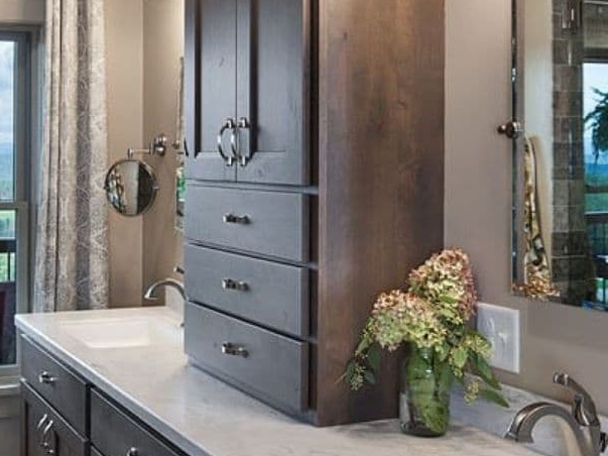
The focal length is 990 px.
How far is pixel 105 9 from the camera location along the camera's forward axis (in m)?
3.87

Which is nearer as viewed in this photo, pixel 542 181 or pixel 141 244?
pixel 542 181

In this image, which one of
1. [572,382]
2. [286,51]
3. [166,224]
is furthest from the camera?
[166,224]

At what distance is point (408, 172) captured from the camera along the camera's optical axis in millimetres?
2250

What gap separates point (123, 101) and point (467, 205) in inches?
82.0

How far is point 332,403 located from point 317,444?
142 millimetres

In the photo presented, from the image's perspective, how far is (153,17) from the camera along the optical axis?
384cm

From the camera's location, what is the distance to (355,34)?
7.02ft

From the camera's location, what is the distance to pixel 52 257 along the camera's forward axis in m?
3.70

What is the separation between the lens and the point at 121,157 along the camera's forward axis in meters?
3.95

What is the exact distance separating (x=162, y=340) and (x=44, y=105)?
1.03 m

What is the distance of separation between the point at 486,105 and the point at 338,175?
36 cm

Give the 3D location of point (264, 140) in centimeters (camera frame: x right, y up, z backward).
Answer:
(-9, 20, -230)

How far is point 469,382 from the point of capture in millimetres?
2232

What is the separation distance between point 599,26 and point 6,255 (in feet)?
8.93

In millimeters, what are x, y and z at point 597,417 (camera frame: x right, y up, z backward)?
(513, -331, -1848)

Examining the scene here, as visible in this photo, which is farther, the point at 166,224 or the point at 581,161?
the point at 166,224

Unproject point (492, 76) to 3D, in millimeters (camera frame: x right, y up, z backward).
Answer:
(400, 326, -2155)

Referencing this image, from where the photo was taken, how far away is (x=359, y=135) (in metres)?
2.15

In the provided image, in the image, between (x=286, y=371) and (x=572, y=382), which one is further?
(x=286, y=371)

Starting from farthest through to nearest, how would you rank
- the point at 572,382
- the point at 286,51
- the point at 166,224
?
the point at 166,224, the point at 286,51, the point at 572,382

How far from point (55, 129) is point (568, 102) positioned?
2234mm

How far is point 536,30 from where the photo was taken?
2.04m
